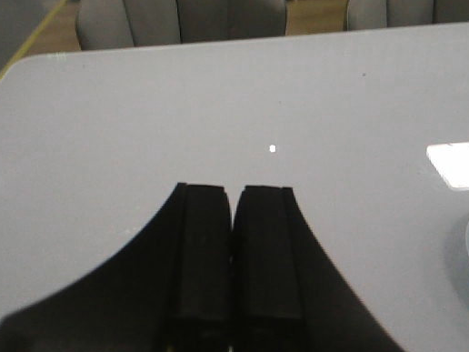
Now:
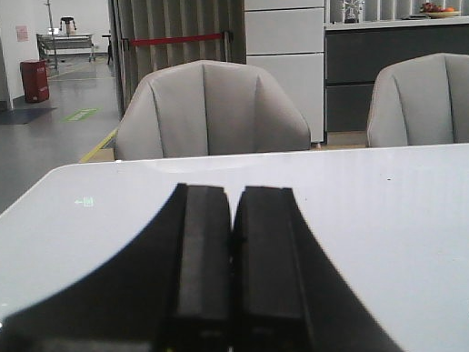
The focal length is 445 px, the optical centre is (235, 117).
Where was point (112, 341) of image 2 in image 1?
on the gripper
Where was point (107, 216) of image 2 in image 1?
[78, 127]
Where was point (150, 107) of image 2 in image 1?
out of view
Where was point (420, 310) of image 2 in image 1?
[382, 232]
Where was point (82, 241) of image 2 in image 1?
[55, 159]
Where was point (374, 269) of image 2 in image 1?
[342, 186]
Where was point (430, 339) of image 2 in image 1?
[388, 264]
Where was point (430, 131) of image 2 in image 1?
[411, 4]
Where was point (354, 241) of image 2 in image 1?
[325, 153]
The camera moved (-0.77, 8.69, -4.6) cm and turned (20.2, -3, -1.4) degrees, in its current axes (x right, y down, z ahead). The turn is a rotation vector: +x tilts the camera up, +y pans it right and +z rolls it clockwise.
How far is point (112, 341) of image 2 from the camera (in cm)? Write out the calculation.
Same point in image 1: it moves with the camera, so can't triangulate
Depth ≈ 6.2 cm
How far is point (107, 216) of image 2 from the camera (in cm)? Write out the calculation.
Same point in image 1: (78, 127)
Lens distortion: small
Corrected for the turn = (78, 127) rotated by (-20.2, 3, 1.4) degrees = (92, 287)
Parallax in y = 287 - 216 = 71 px
Pixels from centre = 287 - 117 = 170 px
Depth = (focal length * move down - pixels from centre * move ahead) / parallax = (445 * 8.69 - 170 * (-4.6)) / 71 = (3867.05 - (-782)) / 71 = 4649.05 / 71 = 65.5 cm
